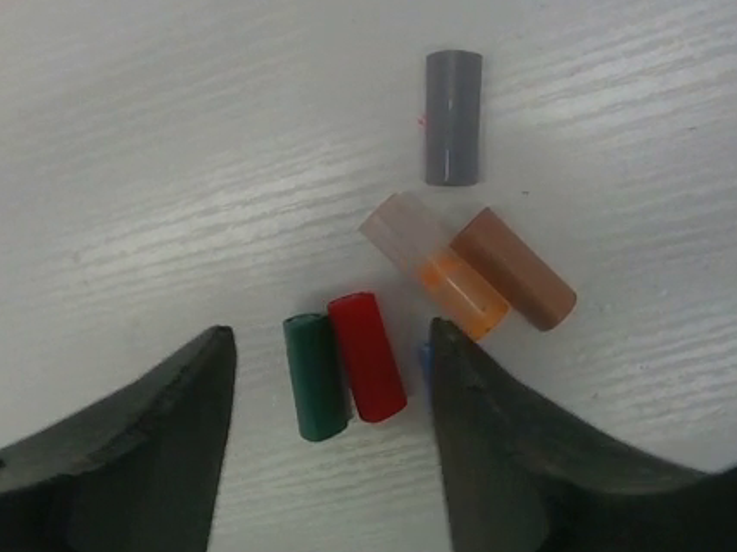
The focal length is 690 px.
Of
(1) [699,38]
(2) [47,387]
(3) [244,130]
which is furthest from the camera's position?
(2) [47,387]

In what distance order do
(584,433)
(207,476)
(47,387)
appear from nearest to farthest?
1. (584,433)
2. (207,476)
3. (47,387)

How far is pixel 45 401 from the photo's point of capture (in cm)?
19.3

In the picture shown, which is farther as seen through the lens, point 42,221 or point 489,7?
point 42,221

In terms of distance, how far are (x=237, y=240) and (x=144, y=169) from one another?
32mm

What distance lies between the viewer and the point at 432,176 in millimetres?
159

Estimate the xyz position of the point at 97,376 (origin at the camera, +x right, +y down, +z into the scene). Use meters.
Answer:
(-0.076, 0.028, 0.189)

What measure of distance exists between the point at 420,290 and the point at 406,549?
68 mm

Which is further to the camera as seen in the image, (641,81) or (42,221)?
(42,221)

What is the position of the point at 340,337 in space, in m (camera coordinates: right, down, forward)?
(-0.007, 0.015, 0.167)

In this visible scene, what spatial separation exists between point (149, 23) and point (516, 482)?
151 mm

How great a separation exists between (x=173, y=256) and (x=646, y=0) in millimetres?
130

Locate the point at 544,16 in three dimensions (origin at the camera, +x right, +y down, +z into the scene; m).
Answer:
(0.040, -0.060, 0.154)

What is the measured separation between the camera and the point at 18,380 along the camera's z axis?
194 mm

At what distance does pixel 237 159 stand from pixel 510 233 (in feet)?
0.231

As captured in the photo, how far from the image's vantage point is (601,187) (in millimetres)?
158

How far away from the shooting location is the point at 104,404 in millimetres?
99

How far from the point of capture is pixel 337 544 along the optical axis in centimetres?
18.3

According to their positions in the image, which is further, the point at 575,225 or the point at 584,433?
the point at 575,225

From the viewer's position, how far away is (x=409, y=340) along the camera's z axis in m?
0.171

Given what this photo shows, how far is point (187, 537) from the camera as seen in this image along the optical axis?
0.106 m

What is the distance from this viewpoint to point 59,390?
0.192 meters

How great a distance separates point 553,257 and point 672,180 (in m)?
0.032
